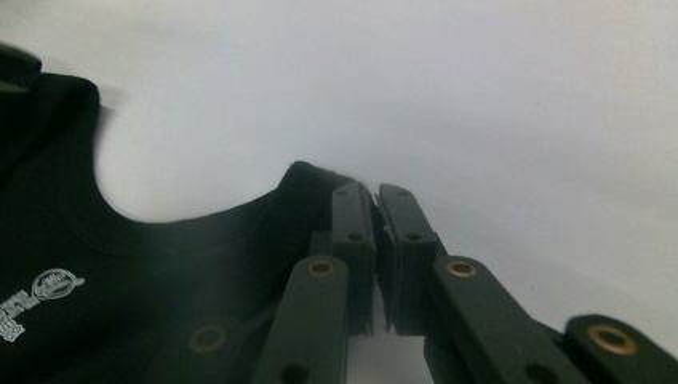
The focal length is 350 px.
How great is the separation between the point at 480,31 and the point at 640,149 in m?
0.094

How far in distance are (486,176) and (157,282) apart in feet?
0.409

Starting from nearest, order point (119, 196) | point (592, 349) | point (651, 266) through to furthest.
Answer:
point (592, 349) → point (651, 266) → point (119, 196)

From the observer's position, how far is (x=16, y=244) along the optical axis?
13.1cm

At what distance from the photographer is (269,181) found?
144 millimetres

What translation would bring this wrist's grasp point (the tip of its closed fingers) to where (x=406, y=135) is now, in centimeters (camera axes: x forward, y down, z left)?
(3.9, -3.1, -2.1)

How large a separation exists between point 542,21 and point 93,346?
0.788ft

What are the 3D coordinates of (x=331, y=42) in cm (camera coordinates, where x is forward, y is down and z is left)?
(18.8, -8.1, 0.4)

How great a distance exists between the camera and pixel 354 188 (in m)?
0.104

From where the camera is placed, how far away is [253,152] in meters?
0.153

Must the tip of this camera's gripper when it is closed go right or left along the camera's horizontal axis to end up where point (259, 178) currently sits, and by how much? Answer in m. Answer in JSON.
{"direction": "left", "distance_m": 0.042}

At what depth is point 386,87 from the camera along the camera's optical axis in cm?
16.7

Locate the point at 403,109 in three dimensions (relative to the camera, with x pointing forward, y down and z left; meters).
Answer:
(0.159, -0.037, -0.030)

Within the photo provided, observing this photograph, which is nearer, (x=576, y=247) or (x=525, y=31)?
(x=576, y=247)

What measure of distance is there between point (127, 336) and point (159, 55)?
156 millimetres

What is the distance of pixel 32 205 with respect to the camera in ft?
0.465

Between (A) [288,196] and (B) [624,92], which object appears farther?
(B) [624,92]

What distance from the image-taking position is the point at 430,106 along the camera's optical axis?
159 millimetres

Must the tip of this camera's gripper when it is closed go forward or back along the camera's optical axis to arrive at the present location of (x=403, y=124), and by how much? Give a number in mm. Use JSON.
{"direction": "forward", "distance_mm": 43}

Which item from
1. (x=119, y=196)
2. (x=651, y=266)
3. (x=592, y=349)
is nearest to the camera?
(x=592, y=349)

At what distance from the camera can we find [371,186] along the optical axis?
0.139 metres

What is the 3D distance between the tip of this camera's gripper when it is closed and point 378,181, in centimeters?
3.0

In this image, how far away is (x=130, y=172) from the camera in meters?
0.153

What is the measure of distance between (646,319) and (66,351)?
17.7 centimetres

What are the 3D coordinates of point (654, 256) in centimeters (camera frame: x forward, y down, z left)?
(11.7, 2.2, -10.7)

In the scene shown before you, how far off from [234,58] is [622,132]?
0.187m
